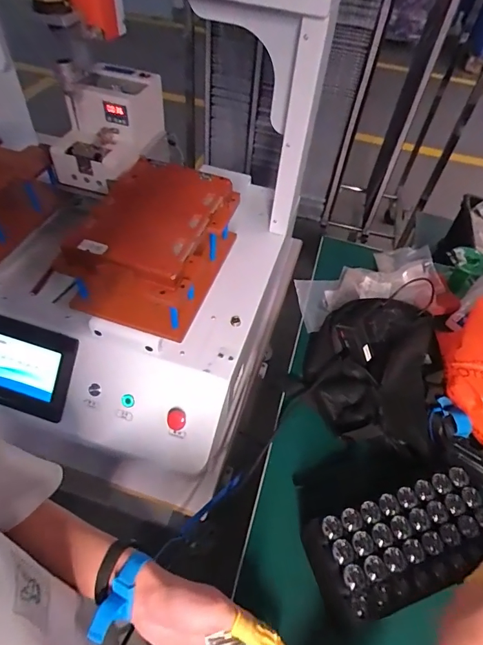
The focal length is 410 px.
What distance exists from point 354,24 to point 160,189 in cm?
86.0

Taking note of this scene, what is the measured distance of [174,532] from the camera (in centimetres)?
73.0

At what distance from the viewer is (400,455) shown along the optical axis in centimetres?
53.4

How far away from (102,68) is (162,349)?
0.502m

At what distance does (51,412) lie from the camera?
666 mm

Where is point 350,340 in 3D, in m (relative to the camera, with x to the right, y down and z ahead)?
(0.166, 0.028, 0.620)

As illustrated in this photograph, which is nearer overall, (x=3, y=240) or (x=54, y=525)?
(x=54, y=525)

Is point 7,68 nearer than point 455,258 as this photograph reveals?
No

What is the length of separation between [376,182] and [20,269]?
129.9 cm

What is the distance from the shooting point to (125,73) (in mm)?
710

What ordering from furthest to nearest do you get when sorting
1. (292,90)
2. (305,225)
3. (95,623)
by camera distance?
(305,225), (292,90), (95,623)

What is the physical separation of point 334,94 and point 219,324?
1.010 m

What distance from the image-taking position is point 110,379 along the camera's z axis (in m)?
0.655

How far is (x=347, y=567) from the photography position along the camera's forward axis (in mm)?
404

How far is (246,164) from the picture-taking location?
1.532 meters

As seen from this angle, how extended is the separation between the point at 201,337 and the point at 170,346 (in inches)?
2.36

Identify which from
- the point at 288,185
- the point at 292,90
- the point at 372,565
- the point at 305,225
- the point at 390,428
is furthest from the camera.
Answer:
the point at 305,225

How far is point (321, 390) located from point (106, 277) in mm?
341

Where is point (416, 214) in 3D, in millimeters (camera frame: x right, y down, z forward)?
(611, -377, 1427)

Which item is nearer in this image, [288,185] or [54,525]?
[54,525]

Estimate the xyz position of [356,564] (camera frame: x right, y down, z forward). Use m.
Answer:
(0.114, 0.240, 0.406)

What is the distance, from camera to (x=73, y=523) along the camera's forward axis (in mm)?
440

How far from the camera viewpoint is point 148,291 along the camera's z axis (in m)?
0.548
